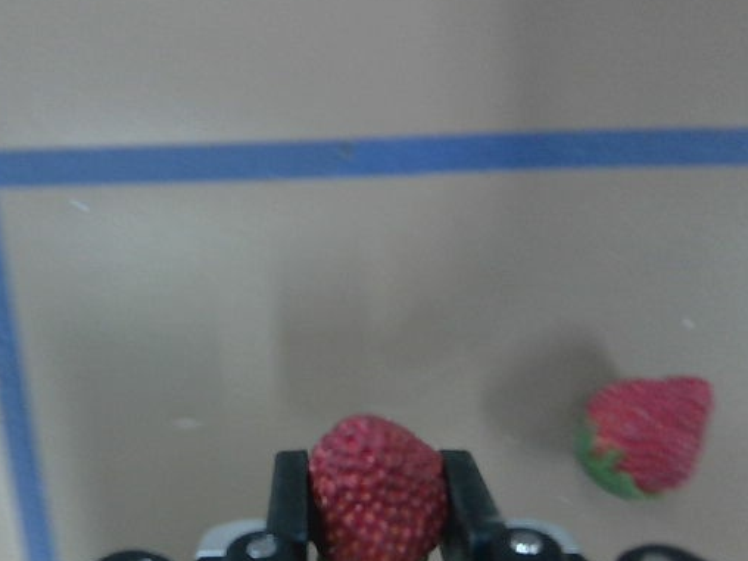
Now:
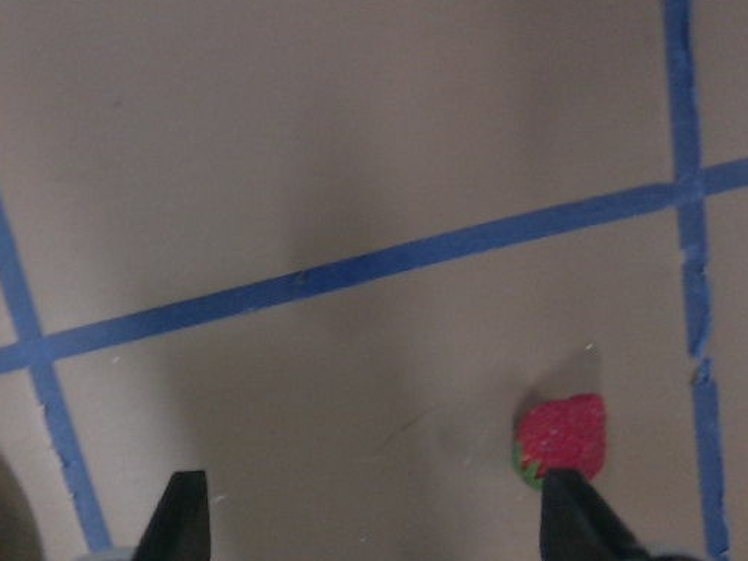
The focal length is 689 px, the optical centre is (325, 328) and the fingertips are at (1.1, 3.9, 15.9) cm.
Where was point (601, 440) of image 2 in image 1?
[698, 437]
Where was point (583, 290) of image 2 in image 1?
[697, 247]
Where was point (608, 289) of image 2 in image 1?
[727, 252]
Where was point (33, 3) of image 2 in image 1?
out of view
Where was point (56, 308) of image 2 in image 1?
[11, 118]
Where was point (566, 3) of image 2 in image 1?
out of view
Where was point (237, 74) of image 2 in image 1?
out of view
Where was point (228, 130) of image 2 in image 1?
out of view
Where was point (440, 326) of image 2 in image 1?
[513, 254]
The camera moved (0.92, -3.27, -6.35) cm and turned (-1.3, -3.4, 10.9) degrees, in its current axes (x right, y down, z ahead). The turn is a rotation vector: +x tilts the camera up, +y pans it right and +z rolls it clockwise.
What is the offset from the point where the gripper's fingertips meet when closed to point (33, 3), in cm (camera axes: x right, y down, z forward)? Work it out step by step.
Match in image 1: out of view, so can't triangulate
Depth ~ 22.2 cm
Right of the camera = (x - centre x) * depth / focal length = (33 - 325) * 22.2 / 689 = -9.4 cm
Down from the camera = (y - centre y) * depth / focal length = (3 - 328) * 22.2 / 689 = -10.5 cm
Offset = (right, down, depth) - fingertips = (-9.4, -10.5, 22.2) - (1.1, 3.9, 15.9) = (-10.5, -14.4, 6.3) cm
Is that point where the fingertips would close? no
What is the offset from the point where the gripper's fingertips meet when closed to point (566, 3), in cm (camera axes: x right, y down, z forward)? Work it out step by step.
Match in image 1: out of view, so can't triangulate
Depth ~ 22.4 cm
Right of the camera = (x - centre x) * depth / focal length = (566 - 325) * 22.4 / 689 = 7.8 cm
Down from the camera = (y - centre y) * depth / focal length = (3 - 328) * 22.4 / 689 = -10.6 cm
Offset = (right, down, depth) - fingertips = (7.8, -10.6, 22.4) - (1.1, 3.9, 15.9) = (6.7, -14.5, 6.5) cm
Is that point where the fingertips would close? no
